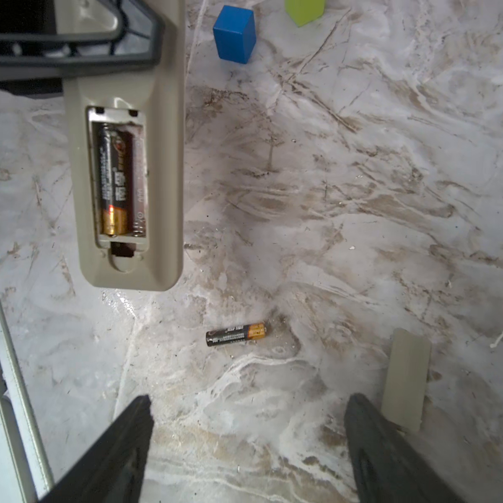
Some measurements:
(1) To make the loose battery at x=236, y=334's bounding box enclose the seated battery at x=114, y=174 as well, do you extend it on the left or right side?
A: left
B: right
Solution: A
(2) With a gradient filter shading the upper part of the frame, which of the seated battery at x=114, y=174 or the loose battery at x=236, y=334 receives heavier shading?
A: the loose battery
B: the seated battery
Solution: B
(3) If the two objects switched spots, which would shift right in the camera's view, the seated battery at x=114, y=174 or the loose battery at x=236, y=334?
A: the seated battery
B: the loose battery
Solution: A
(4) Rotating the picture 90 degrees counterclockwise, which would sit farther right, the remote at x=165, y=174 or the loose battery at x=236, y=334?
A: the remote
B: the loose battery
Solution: B
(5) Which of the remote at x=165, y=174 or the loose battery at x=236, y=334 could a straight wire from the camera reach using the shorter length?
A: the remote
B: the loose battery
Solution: A
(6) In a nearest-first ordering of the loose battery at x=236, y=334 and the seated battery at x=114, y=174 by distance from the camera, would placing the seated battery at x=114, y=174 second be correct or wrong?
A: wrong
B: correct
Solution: A
